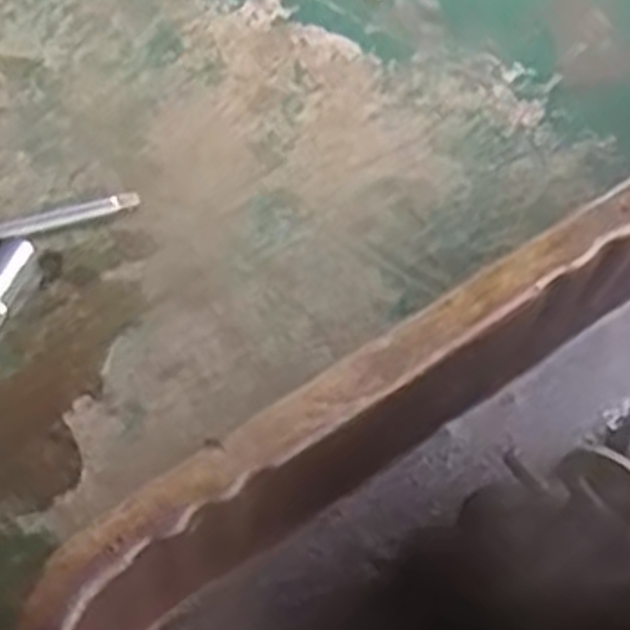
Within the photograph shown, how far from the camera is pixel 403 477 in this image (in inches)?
21.08

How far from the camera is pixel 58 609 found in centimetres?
40.1

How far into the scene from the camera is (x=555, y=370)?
1.862 feet

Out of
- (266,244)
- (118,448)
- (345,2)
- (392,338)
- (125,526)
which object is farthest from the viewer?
(345,2)

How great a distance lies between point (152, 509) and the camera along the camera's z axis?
422 millimetres

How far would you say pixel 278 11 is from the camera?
26.08 inches

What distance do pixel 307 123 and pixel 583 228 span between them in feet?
0.644

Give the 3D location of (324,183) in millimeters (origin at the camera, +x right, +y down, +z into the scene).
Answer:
(5, -73, 620)

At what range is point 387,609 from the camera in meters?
0.503

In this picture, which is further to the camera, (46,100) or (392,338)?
(46,100)

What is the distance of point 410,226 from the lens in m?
0.606

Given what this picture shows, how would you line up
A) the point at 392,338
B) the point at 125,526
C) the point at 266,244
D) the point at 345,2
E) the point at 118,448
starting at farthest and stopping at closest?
1. the point at 345,2
2. the point at 266,244
3. the point at 118,448
4. the point at 392,338
5. the point at 125,526

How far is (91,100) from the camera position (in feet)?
2.055

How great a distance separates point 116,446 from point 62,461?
0.027 metres

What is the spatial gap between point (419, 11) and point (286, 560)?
34.3cm

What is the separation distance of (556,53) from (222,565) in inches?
14.29

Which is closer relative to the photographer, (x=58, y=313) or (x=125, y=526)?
(x=125, y=526)

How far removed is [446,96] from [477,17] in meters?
0.063

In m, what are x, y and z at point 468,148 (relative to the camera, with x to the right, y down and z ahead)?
(0.086, -0.093, 0.633)

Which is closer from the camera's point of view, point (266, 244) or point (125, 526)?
point (125, 526)

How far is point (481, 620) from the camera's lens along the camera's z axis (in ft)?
1.606

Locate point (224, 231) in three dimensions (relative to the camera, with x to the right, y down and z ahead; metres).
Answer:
(-0.049, -0.045, 0.601)

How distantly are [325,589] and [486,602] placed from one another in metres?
0.073
